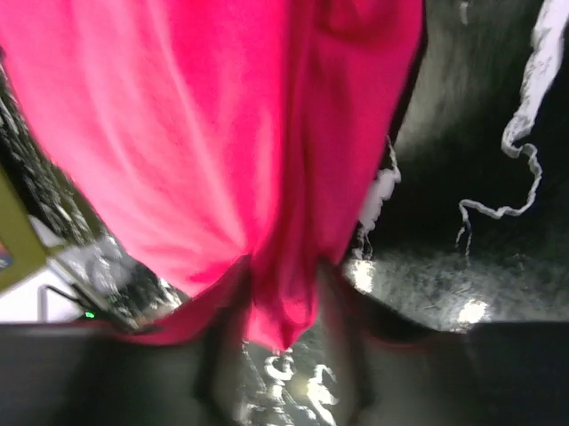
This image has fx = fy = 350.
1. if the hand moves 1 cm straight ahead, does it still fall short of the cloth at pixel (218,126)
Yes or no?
Yes.
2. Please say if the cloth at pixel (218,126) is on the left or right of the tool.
I'm going with left.
